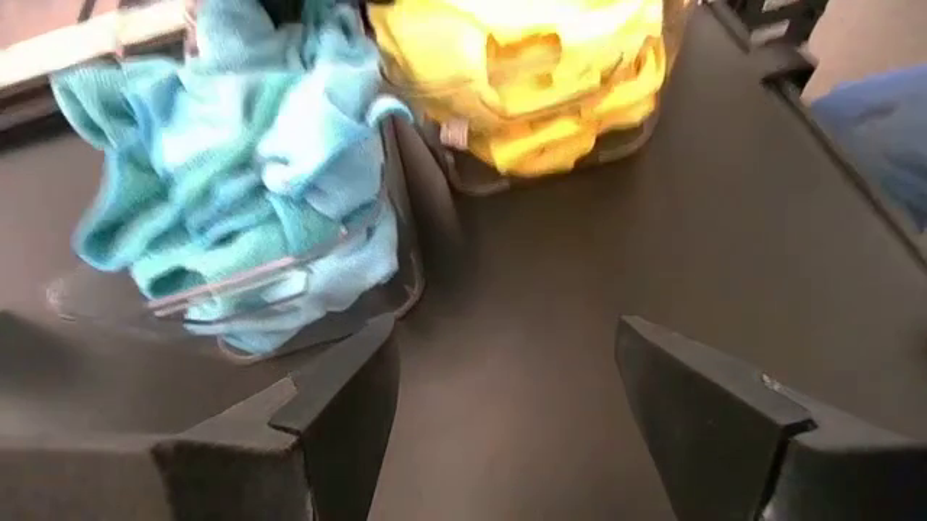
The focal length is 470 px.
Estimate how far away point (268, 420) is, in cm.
6.2
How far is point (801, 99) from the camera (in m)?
0.314
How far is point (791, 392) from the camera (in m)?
0.069
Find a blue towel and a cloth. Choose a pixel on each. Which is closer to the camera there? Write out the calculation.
Blue towel: pixel (871, 113), depth ≈ 56.3 cm
Cloth: pixel (545, 71), depth ≈ 25.0 cm
Depths: 25.0 < 56.3
Closer to the camera: cloth
